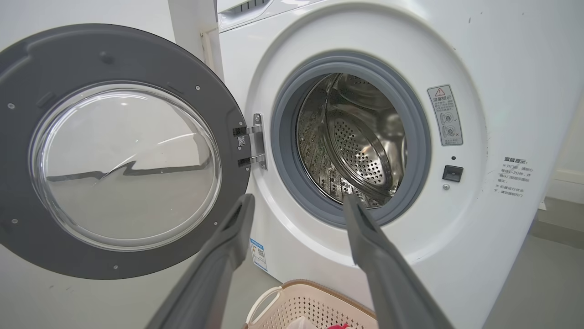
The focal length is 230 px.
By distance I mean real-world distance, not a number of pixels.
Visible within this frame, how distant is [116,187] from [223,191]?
20.3cm

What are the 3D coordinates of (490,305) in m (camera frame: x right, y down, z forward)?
(0.297, 0.182, 0.320)

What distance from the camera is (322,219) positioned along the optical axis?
20.35 inches

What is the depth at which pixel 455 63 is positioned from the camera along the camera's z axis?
26.8 centimetres

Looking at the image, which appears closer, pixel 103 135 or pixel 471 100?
pixel 471 100

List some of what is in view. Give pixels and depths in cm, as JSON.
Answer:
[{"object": "open door", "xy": [113, 151], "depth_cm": 39.0}]

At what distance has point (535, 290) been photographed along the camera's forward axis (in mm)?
656

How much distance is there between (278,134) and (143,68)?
0.926 ft

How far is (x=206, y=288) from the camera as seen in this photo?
2.57 inches

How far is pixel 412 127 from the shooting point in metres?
0.33

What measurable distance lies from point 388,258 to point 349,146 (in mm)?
769

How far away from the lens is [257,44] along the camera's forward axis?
45.7cm

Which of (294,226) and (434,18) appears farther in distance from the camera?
(294,226)

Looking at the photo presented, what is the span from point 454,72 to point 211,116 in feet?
1.38

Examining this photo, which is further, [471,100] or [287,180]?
[287,180]

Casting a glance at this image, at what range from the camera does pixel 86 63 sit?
0.33 meters

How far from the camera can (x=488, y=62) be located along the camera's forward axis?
0.24m

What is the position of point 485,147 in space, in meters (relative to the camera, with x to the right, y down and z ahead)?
(0.243, -0.045, 0.272)
